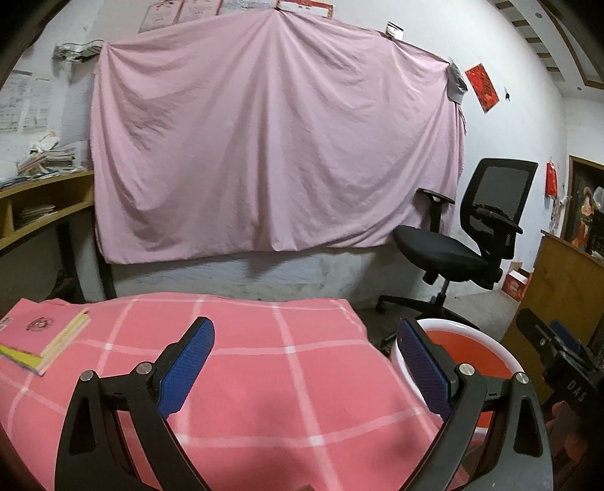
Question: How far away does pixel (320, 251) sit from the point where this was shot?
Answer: approximately 1.089 m

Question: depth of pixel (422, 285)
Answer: approximately 1.289 m

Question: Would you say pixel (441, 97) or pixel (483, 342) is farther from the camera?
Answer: pixel (441, 97)

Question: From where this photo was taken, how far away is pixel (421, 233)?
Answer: approximately 1.003 m

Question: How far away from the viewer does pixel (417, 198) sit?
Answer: approximately 1.085 m

